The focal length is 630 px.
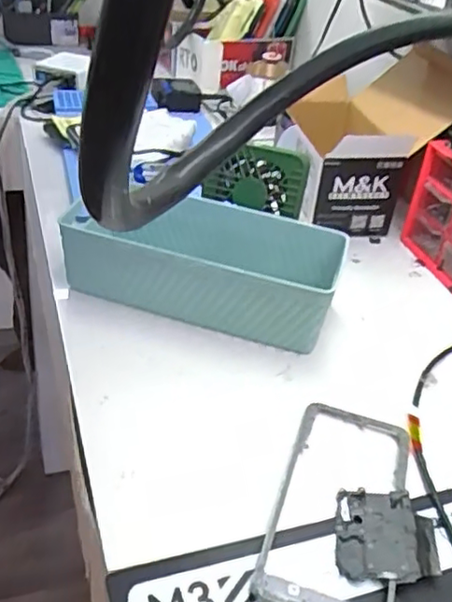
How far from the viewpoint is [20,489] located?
1279mm

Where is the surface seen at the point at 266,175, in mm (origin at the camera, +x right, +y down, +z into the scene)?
(40, -124, 614)

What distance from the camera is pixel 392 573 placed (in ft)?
1.204

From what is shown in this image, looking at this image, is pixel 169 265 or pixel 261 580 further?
pixel 169 265

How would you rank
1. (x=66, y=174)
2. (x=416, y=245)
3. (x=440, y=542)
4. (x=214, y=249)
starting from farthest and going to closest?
(x=66, y=174) > (x=416, y=245) > (x=214, y=249) > (x=440, y=542)

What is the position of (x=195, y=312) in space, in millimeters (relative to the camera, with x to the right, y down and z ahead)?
(-26, 9, 538)

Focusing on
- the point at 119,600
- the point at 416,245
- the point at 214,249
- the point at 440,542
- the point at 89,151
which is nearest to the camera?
the point at 89,151

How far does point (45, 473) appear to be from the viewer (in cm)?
129.6

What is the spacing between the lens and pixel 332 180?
65.1 cm

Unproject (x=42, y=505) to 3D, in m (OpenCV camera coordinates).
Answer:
(-0.363, 0.403, 1.255)

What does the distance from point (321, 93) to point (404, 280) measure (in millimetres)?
289

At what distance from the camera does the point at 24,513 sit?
1.235 metres

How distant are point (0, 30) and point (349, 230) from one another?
2.228ft

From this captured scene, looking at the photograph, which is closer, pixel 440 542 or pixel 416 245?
pixel 440 542

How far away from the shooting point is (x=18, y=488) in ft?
4.189

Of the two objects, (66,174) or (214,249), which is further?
(66,174)

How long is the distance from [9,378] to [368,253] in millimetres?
1050

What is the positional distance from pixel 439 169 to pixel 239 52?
1.673ft

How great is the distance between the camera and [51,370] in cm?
114.9

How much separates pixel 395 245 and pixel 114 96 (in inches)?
21.99

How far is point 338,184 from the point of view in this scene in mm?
655

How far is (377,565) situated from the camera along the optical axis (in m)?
0.376

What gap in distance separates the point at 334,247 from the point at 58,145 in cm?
40.8
